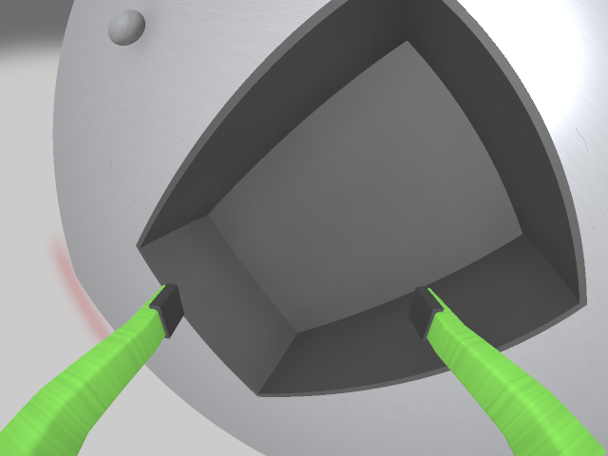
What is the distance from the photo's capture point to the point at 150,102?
0.197 metres

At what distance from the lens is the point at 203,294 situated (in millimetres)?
168

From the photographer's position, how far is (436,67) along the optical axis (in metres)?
0.097

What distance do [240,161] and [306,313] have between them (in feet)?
0.442

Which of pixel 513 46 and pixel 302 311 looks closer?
pixel 513 46

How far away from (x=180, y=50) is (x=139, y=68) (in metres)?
0.077

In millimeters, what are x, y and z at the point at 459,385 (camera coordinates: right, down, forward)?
(151, 153, 172)

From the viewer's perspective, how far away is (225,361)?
152 millimetres

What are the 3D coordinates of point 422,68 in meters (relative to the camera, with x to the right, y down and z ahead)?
(0.067, -0.090, 0.107)

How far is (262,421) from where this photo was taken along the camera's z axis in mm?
367

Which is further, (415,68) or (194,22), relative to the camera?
(194,22)

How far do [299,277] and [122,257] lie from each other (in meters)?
0.344

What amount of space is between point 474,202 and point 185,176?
6.26 inches

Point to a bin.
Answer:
[369,204]

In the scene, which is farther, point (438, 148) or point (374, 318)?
point (374, 318)

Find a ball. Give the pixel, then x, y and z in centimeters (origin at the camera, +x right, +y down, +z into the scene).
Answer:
(126,28), at (-17.7, -20.0, 14.1)

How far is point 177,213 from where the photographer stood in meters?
0.144

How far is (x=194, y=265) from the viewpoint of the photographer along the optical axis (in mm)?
174

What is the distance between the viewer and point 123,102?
21.5cm
